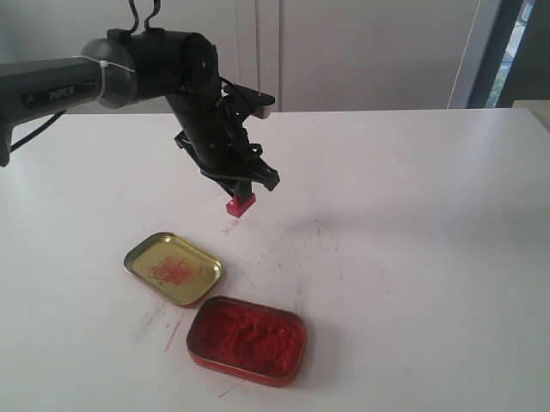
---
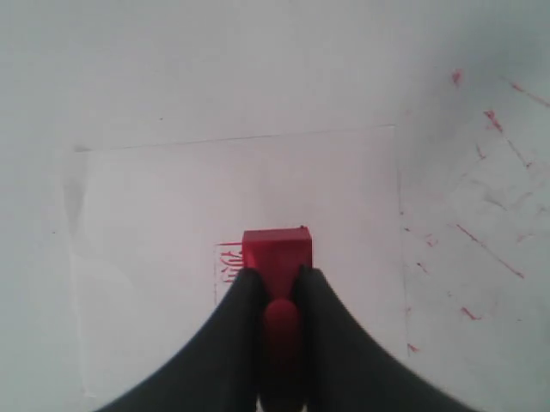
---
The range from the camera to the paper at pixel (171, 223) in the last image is 18.4 cm.
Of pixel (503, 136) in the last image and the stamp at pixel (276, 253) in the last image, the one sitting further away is pixel (503, 136) in the last image.
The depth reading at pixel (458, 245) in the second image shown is 19.0 cm.
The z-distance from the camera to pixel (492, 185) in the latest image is 18.9 cm.
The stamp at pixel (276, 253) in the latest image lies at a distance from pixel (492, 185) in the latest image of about 12.2 cm.
